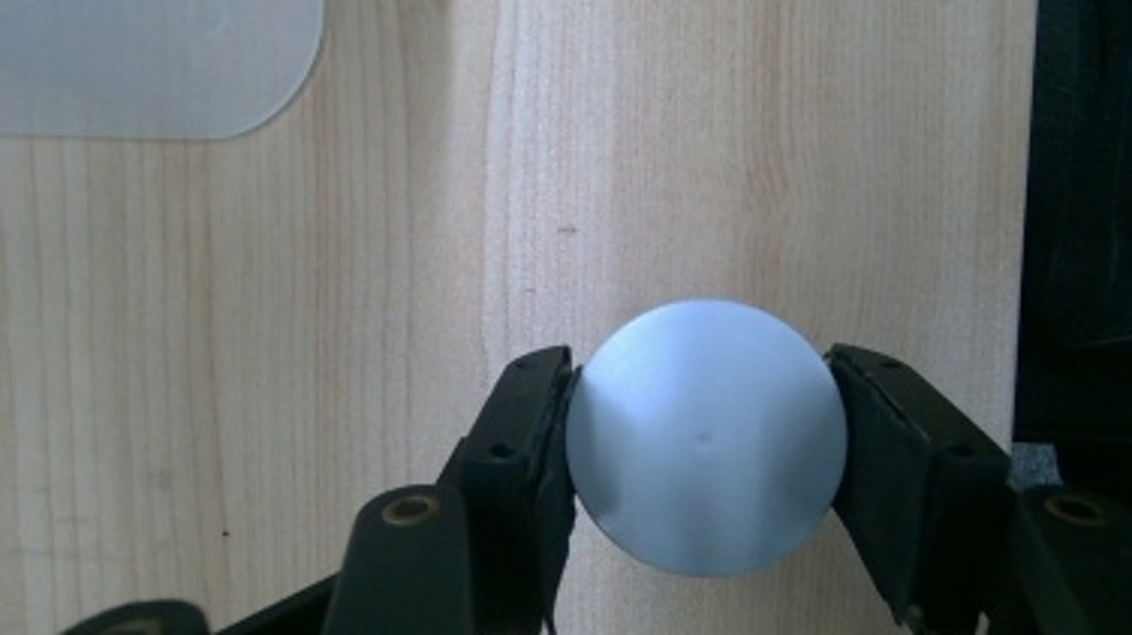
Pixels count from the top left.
Say the depth of the smooth round silver cap at [705, 422]. (Unit: mm) No need to be exact. Spell it out.
Answer: seventy-eight millimetres
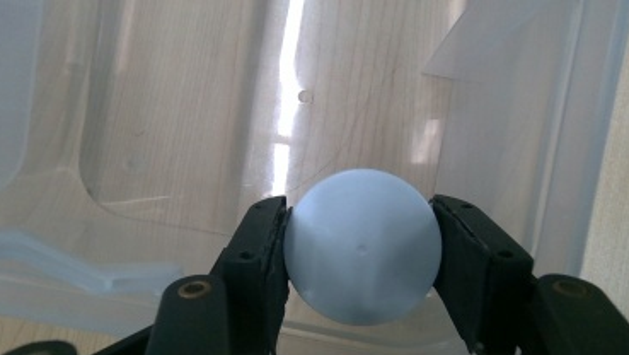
Say the depth of the white ball at [363, 243]. (Unit: mm) No need to be exact. Spell it out.
Answer: seventy-nine millimetres
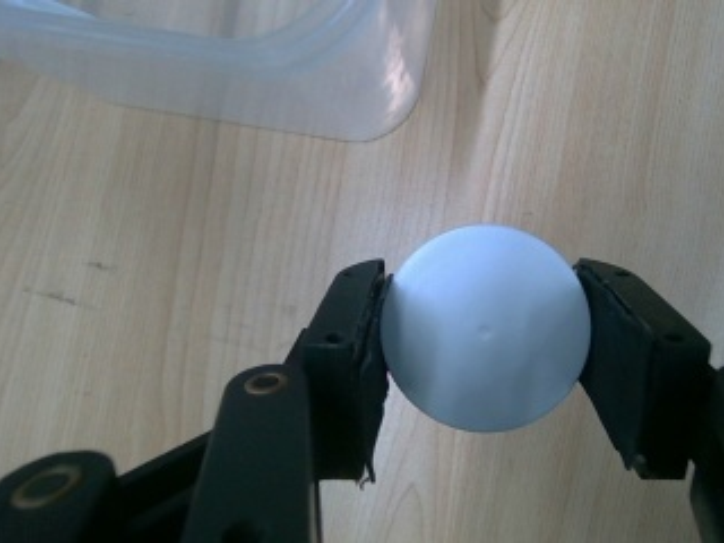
Say the depth of the white ball at [485, 326]. (Unit: mm) No need to be exact. Spell it out.
Answer: seventy-nine millimetres
